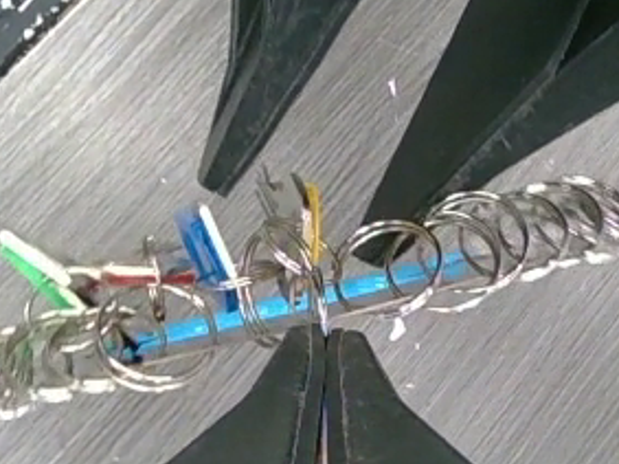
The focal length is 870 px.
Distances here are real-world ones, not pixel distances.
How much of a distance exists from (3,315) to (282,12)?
0.231 m

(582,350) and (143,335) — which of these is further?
(582,350)

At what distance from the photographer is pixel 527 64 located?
0.164 m

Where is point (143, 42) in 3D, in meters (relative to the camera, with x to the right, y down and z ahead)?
(-0.066, -0.075, 0.348)

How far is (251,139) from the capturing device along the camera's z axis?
17.4 centimetres

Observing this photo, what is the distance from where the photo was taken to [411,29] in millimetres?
380

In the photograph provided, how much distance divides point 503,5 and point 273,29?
0.197ft

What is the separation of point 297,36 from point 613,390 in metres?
0.328

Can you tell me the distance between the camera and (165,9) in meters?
0.350

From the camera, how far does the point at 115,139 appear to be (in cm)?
34.7

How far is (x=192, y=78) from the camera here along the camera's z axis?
354 mm

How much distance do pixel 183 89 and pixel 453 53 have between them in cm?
17.6

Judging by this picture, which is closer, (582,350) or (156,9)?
(156,9)

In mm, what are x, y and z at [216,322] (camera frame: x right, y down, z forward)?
(-18, 17, 166)

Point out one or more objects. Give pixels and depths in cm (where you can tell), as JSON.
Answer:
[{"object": "keyring", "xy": [394, 258]}, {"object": "keys", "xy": [16, 370], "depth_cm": 16.1}]

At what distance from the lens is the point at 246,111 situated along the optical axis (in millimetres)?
169

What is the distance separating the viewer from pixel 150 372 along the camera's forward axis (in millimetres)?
171

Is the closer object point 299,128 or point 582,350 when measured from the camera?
point 299,128
